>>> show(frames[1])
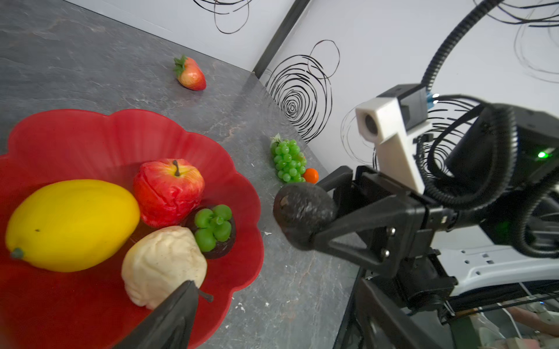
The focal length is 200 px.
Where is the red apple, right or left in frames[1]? Left
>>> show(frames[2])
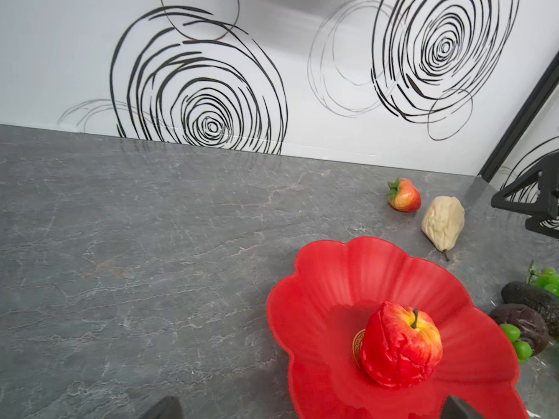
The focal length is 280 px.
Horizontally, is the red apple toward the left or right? Right
